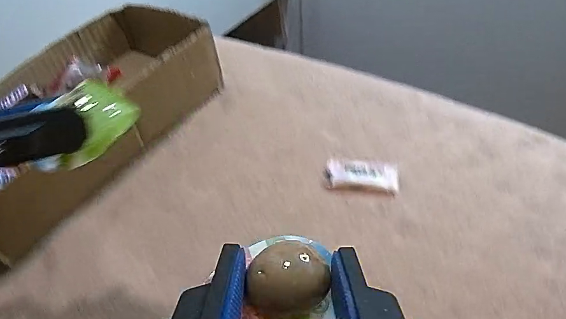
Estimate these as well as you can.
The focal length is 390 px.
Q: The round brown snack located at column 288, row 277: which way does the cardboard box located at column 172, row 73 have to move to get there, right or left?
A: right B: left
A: A
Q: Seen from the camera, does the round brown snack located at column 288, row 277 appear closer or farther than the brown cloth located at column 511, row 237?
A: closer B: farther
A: A
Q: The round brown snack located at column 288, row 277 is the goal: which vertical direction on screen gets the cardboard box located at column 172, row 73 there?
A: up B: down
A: B
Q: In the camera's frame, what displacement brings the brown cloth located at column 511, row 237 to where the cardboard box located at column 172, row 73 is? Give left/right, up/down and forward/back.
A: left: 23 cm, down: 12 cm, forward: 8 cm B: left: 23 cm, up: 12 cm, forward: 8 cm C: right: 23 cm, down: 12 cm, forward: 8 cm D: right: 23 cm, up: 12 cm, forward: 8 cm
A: B
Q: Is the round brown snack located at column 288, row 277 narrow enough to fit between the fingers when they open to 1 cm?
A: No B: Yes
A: A
